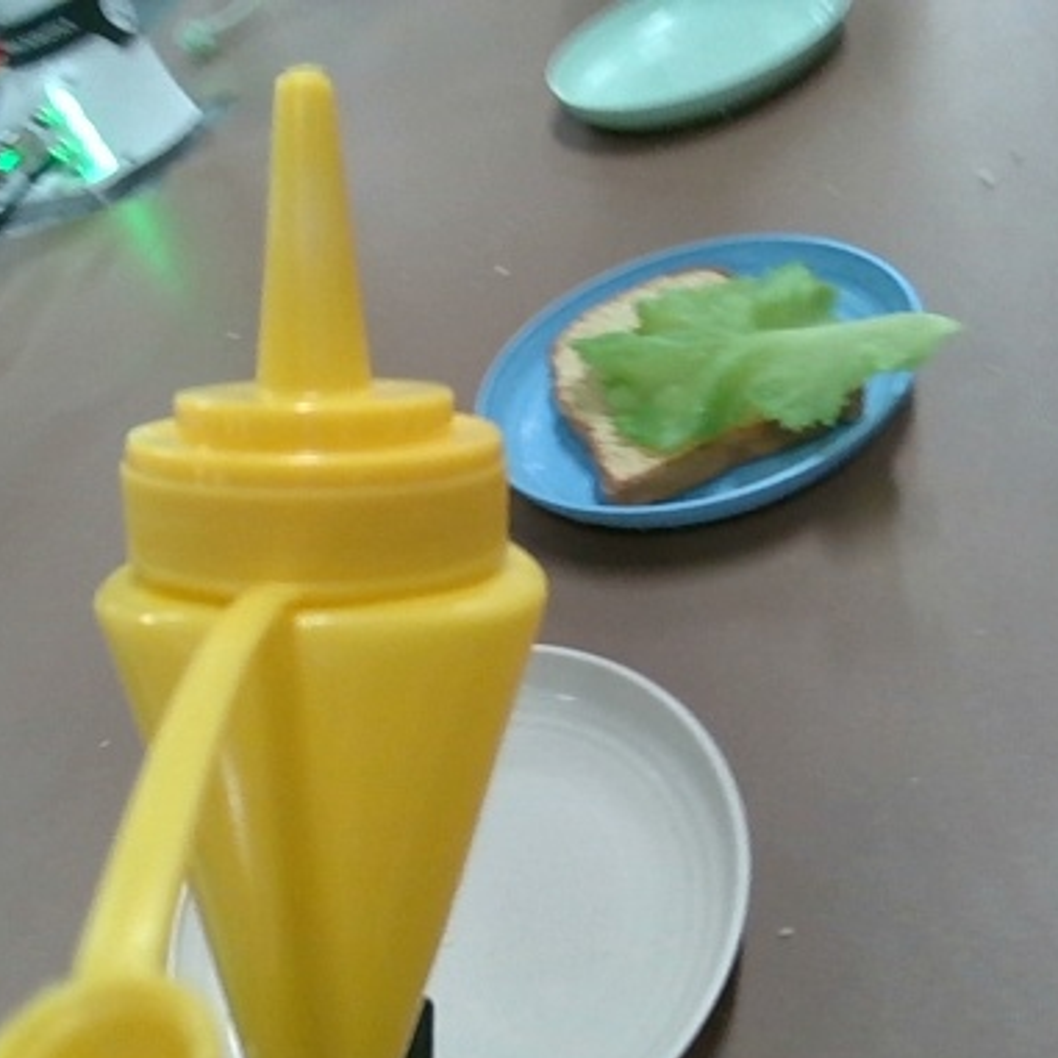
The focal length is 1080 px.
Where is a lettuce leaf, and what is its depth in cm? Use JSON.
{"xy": [745, 348], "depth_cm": 43.2}
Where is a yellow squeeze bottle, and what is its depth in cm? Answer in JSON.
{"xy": [320, 479], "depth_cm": 10.2}
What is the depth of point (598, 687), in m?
0.385
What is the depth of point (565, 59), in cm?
75.6
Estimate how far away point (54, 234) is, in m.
0.979
